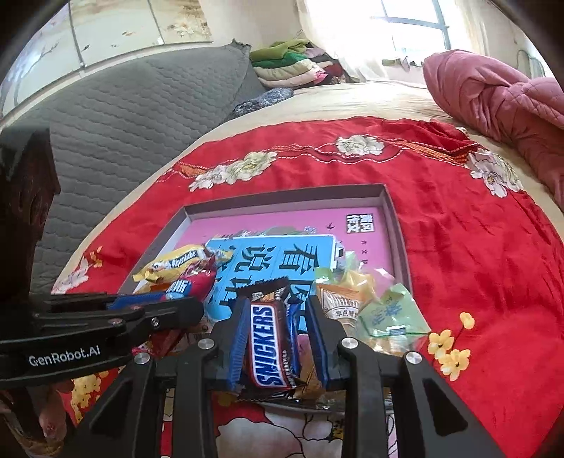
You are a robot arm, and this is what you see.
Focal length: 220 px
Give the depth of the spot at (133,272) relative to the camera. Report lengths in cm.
23.7
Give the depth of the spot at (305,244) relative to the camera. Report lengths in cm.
22.9
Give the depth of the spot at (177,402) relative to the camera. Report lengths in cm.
4.7
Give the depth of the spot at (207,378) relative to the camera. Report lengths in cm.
6.3
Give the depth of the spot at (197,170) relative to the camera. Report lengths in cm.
50.1
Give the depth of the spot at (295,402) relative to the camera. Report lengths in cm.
9.9
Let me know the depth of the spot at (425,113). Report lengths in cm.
48.5
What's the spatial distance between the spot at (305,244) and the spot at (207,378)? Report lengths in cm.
18.1
